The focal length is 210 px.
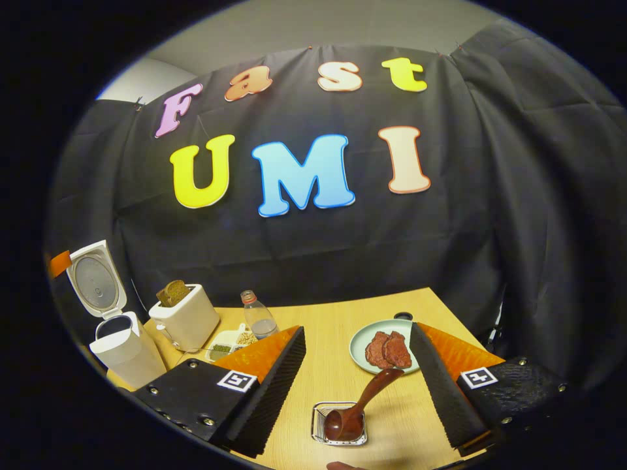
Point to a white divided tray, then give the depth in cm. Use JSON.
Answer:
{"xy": [219, 339], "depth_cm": 53.1}

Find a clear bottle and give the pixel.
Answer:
(258, 318)

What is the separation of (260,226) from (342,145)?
0.43 meters

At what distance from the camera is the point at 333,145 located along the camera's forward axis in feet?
2.25

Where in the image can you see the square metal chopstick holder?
(318,432)

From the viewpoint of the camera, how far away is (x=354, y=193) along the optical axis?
698mm

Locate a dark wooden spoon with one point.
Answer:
(361, 401)

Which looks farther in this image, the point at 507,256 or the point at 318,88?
the point at 318,88

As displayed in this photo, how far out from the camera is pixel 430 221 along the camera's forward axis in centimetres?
66.9

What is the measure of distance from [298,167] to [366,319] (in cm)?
60.2

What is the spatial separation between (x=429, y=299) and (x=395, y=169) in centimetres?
52.0

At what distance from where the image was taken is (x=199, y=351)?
471mm

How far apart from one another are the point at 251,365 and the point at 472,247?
821mm

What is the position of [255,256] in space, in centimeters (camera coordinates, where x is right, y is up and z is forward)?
(-22.0, -9.0, 76.0)

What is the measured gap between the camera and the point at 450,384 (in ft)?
0.17

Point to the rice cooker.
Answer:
(119, 346)

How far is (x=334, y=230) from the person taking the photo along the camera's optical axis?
2.360 feet

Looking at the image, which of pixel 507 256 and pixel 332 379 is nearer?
pixel 332 379

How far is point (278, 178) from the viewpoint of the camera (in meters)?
0.72

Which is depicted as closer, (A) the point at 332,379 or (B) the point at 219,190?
(A) the point at 332,379

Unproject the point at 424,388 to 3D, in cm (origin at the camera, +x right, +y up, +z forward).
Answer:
(18.9, -33.7, 25.3)

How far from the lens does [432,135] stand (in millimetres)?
633

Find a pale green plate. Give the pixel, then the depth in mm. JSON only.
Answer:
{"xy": [358, 343], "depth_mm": 438}
